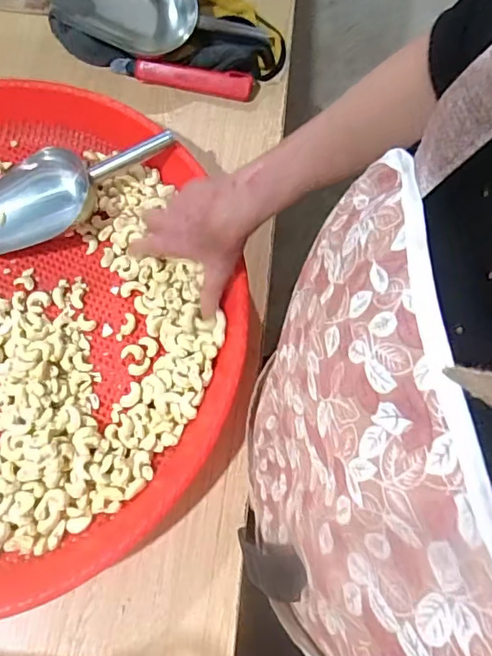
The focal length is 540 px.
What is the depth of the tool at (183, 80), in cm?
67.1
